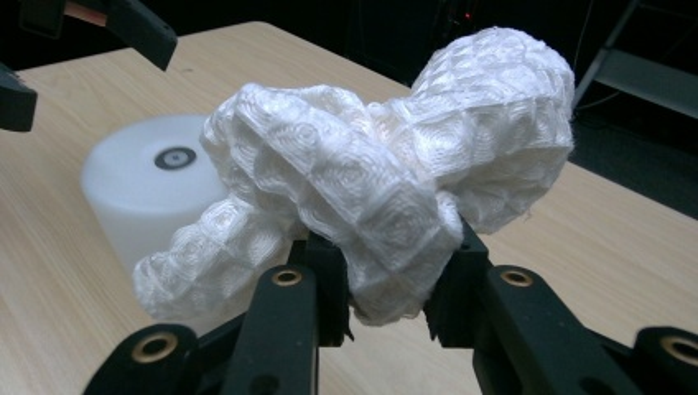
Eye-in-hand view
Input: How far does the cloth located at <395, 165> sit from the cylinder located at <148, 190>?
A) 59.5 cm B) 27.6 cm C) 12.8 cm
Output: C)
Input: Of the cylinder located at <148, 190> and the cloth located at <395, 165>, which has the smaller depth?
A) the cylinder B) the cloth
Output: B)
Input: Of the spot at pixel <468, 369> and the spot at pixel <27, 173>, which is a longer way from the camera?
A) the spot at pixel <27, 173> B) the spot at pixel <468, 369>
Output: A)
